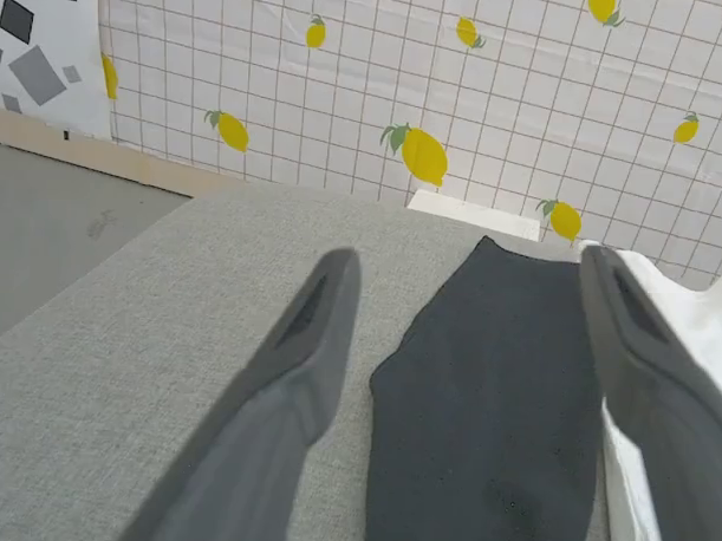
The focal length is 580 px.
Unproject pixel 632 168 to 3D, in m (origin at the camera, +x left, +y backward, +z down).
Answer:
(-0.434, -0.876, -0.164)

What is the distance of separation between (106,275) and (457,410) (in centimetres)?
22.5

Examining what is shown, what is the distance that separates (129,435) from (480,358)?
0.567 ft

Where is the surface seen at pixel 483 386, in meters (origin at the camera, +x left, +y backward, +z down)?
(-0.063, -0.301, 0.060)

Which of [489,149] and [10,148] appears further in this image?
[10,148]

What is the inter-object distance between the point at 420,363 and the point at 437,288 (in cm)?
7.8

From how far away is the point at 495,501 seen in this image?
9.74 inches

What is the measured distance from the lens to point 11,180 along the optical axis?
3.842ft

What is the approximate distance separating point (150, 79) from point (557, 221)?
2.475 feet

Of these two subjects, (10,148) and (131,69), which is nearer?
(131,69)

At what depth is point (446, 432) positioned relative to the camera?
0.277 meters

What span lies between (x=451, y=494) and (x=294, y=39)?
0.848m

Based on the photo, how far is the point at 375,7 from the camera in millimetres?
874

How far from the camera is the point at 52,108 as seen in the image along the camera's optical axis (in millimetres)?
1155

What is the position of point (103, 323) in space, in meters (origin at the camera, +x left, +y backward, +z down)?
(0.136, -0.334, 0.027)

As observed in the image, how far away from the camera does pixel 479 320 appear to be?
0.348m

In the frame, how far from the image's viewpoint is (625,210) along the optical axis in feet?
3.003

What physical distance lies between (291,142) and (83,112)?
40.9cm

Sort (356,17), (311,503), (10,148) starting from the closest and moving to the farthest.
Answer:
1. (311,503)
2. (356,17)
3. (10,148)

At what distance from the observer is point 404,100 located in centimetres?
93.8

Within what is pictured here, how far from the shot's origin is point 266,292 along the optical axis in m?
0.365

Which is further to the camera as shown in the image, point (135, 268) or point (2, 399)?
point (135, 268)

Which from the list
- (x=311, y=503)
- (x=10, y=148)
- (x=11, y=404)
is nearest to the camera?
(x=311, y=503)
